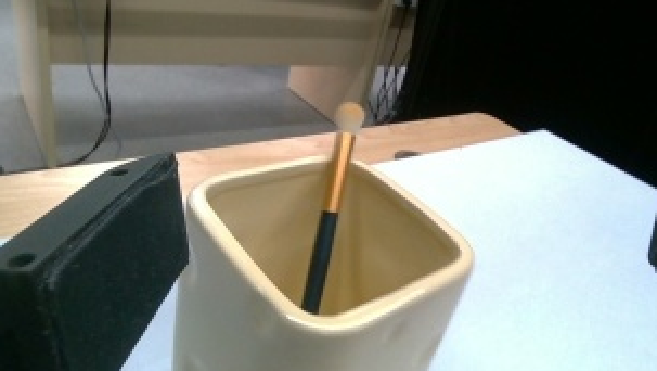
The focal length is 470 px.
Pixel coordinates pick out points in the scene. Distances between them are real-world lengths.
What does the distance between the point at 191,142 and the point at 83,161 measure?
14.77 inches

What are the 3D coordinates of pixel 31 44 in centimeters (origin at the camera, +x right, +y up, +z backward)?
(-85.2, 40.9, -141.0)

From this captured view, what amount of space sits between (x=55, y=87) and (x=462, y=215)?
197.0 centimetres

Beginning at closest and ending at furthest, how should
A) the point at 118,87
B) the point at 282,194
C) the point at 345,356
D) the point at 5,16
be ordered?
the point at 345,356, the point at 282,194, the point at 118,87, the point at 5,16

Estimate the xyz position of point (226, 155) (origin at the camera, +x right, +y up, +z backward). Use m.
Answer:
(-0.095, 0.029, -0.453)

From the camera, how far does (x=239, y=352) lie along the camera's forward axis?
148mm

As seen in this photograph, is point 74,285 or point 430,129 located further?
point 430,129

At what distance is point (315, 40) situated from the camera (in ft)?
5.876

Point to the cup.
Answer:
(328, 304)

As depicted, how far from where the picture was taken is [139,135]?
178.4cm

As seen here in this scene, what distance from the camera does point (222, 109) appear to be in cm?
208.9

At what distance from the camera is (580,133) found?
123.7cm

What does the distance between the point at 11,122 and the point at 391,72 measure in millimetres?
1430

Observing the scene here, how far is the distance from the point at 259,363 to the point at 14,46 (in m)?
2.611

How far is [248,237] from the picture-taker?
19.7cm

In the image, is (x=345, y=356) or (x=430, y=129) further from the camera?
(x=430, y=129)

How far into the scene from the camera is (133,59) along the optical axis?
146.5 centimetres

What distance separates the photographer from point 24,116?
1755 millimetres
